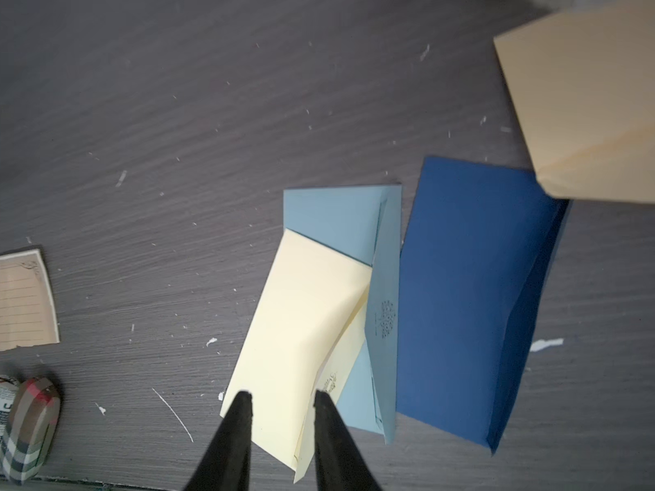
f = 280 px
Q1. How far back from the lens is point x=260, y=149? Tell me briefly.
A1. Maybe 0.269 m.

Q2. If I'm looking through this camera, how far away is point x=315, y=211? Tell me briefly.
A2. Around 0.264 m.

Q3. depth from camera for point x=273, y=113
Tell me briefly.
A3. Depth: 0.265 m.

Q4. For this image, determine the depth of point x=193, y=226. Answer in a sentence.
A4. It's about 0.288 m away.

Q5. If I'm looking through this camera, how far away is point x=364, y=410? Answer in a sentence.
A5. It's 0.271 m away.

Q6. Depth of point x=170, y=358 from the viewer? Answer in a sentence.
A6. Its depth is about 0.306 m.

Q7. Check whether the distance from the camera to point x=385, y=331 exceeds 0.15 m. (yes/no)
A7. Yes

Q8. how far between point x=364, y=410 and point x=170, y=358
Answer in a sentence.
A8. They're about 0.227 m apart.

